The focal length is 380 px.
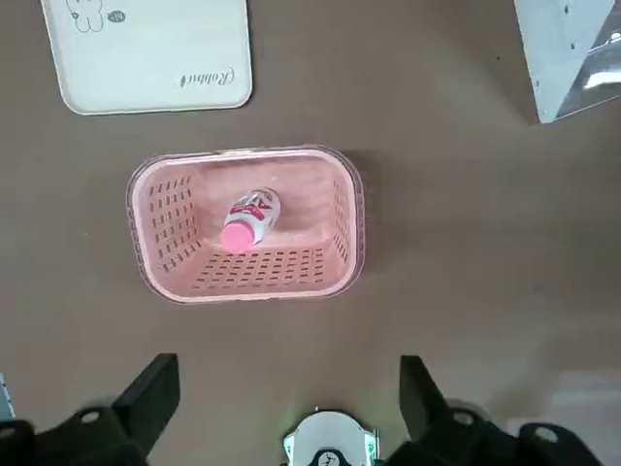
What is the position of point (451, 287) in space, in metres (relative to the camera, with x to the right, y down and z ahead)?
(0.252, 0.089, 0.678)

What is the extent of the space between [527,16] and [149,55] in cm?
56.8

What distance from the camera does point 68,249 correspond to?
672 millimetres

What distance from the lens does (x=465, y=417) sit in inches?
3.71

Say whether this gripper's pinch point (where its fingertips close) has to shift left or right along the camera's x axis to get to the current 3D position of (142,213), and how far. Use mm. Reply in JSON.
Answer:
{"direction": "left", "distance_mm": 211}

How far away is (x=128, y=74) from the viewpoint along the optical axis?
23.27 inches

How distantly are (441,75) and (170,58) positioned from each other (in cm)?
42.5

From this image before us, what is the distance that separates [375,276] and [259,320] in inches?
9.06

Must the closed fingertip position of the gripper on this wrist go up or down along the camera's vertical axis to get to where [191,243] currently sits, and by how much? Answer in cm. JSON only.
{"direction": "up", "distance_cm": 4.3}

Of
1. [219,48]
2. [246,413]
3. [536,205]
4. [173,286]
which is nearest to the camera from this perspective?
[173,286]

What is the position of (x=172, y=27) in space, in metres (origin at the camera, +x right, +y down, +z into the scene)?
(-0.214, -0.323, 0.572)

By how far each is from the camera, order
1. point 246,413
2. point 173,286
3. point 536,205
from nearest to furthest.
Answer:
point 173,286, point 536,205, point 246,413

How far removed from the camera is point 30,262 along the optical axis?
2.230 feet

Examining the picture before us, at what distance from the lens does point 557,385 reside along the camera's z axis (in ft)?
2.381

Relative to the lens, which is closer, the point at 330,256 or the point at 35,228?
the point at 330,256

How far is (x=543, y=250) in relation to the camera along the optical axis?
65.6 centimetres

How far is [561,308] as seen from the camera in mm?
684

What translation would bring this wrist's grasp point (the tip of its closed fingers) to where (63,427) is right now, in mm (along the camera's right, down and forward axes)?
(-54, -3, -63)

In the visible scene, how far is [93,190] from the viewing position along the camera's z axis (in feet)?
2.112

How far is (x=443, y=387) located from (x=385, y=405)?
0.390 ft

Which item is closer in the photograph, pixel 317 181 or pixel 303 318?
pixel 317 181

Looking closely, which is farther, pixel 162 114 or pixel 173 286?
pixel 162 114

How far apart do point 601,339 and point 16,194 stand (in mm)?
1087

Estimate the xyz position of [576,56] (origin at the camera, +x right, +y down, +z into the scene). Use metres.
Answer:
(0.336, -0.231, 0.474)

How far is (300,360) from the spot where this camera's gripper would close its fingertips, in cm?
59.4

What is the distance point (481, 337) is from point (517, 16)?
1.769ft

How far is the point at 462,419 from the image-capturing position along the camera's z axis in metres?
0.094
